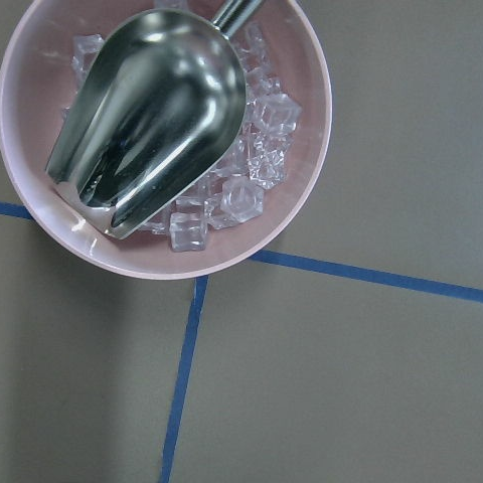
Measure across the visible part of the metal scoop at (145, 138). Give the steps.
Real size: about 14.9 cm
Endpoints: (99, 229), (205, 20)
Size in the image = sqrt((205 - 99)^2 + (229 - 20)^2) = 234 px
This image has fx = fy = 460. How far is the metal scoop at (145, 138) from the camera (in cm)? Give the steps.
Distance from the camera = focal length * real size / size in the image = 460 * 14.9 / 234 = 29.3 cm
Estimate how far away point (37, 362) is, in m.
0.388
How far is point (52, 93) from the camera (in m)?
0.327
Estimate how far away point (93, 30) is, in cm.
32.3
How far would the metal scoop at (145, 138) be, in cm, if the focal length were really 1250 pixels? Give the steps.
Distance from the camera = focal length * real size / size in the image = 1250 * 14.9 / 234 = 79.6 cm
